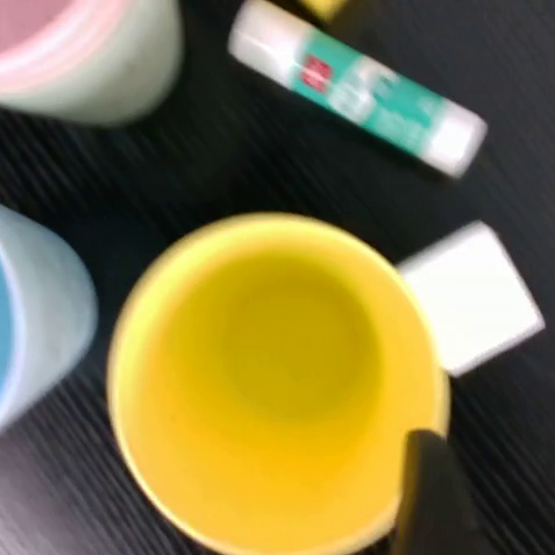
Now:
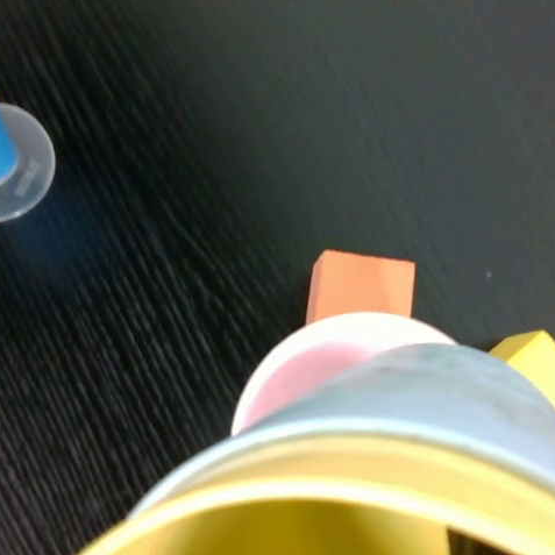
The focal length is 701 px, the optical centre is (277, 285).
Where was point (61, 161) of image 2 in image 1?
out of view
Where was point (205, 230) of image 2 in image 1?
out of view
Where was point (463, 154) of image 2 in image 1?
out of view
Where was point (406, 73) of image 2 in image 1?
out of view
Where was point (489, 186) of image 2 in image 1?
out of view
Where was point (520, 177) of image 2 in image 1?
out of view
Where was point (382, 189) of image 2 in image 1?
out of view
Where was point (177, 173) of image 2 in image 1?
out of view
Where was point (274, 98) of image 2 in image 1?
out of view
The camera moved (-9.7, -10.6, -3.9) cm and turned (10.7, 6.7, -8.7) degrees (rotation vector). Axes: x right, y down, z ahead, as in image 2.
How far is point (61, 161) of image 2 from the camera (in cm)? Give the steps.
Match in image 1: out of view, so can't triangulate
Estimated depth ≈ 29.3 cm
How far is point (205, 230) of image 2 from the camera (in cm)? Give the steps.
Match in image 1: out of view, so can't triangulate
Estimated depth ≈ 29.4 cm
